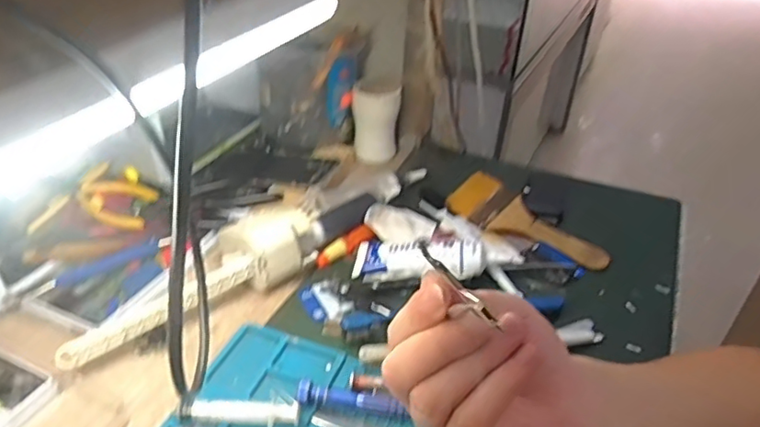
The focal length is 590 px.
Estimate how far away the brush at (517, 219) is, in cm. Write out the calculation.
Edge pixels: (458, 186), (607, 267)
Actual size across the view ≈ 16.7 cm
Size in pixels = √((607 − 458)² + (267 − 186)²) = 170 px
Distance from the camera = focal length × actual size ÷ size in pixels = 590 × 16.7 ÷ 170 = 58.0 cm
